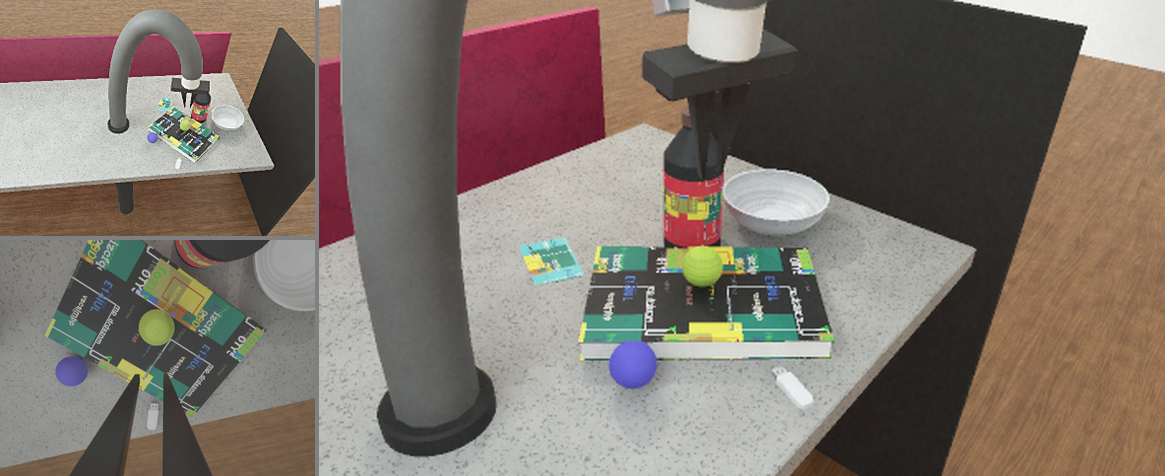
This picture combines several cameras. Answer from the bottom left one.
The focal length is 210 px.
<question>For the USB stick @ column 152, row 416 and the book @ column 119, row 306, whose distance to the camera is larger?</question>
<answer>USB stick</answer>
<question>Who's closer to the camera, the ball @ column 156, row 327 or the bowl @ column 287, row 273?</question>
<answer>ball</answer>
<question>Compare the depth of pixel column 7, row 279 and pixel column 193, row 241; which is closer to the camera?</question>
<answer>pixel column 193, row 241</answer>
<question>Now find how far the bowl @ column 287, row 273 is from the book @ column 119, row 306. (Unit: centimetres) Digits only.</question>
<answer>21.8</answer>
